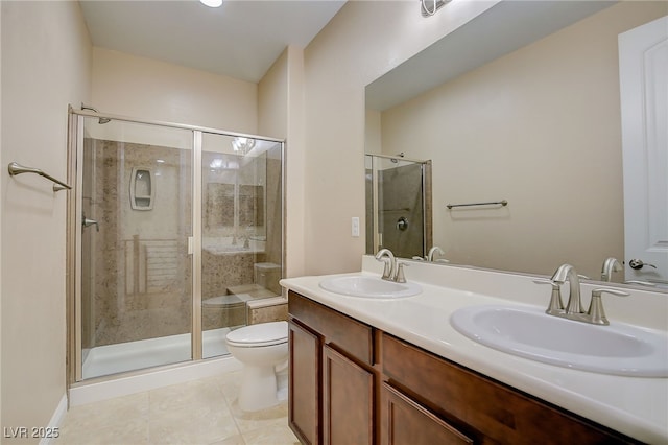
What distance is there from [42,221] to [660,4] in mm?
2400

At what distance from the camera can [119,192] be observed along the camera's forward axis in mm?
2443

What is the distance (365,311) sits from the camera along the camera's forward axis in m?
1.01

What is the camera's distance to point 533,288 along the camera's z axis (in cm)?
106

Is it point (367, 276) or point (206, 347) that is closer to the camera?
point (367, 276)

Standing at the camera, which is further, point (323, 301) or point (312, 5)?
point (312, 5)

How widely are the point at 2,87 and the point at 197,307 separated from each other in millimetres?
1795

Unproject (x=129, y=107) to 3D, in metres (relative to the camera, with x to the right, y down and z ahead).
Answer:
(-1.82, -1.03, 2.77)

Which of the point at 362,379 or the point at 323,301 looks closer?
the point at 362,379

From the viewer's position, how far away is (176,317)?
2578 mm

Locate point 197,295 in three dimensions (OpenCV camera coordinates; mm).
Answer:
(-1074, 572, 2447)

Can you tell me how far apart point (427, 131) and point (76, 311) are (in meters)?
2.39

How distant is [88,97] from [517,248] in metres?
3.19

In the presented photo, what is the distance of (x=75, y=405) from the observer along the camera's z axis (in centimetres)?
191

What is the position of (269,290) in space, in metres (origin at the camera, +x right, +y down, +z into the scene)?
(-0.58, 0.62, 2.80)

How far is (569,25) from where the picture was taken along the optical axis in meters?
1.03

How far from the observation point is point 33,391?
134cm

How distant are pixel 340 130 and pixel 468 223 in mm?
1160

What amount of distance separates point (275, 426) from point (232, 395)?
0.48m

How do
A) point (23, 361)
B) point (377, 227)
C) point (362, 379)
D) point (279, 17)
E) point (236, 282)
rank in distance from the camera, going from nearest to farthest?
point (362, 379), point (23, 361), point (377, 227), point (279, 17), point (236, 282)

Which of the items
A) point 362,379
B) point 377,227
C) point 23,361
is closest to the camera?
point 362,379

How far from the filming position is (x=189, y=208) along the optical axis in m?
2.51

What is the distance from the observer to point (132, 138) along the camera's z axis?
97.0 inches
